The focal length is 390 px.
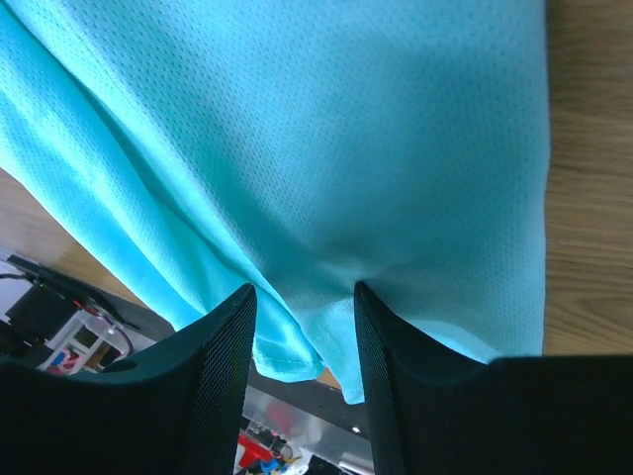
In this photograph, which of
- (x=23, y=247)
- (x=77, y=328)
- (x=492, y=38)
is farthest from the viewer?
(x=77, y=328)

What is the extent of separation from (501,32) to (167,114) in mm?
83

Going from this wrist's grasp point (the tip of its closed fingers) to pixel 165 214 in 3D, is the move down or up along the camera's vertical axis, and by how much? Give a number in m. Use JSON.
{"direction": "up", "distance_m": 0.030}

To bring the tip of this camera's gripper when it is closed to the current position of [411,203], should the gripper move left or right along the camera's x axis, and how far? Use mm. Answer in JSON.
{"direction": "right", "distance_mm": 30}

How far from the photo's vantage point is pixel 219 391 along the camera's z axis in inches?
3.73

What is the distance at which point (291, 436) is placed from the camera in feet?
2.261

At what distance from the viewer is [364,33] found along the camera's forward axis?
71 mm

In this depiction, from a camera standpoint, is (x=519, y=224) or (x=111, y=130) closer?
(x=519, y=224)

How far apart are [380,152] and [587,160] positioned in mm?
41

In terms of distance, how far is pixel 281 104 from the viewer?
0.302 ft

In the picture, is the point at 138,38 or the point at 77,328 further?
the point at 77,328

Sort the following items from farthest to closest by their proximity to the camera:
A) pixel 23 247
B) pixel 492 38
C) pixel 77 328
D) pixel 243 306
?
pixel 77 328 → pixel 23 247 → pixel 243 306 → pixel 492 38

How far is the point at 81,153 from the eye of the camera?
135 mm

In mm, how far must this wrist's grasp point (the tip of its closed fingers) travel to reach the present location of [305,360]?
81

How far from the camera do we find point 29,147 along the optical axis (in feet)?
0.478

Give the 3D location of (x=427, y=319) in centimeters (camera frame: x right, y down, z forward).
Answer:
(3.8, 2.8, 13.5)

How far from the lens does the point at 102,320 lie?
0.567m

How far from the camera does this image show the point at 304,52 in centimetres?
7.9

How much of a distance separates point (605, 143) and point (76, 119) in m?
0.147

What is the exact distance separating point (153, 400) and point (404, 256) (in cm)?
7.9

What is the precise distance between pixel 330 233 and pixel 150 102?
2.46 inches

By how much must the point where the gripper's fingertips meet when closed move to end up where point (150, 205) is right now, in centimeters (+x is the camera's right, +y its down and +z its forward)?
(-5.9, -3.3, 0.1)

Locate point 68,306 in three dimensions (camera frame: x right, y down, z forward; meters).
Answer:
(-0.327, 0.087, 0.502)

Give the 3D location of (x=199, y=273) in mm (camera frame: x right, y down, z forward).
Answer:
(-53, 15, 172)

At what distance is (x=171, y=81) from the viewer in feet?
0.322

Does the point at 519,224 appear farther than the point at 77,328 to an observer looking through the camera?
No

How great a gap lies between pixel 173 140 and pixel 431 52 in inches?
2.94
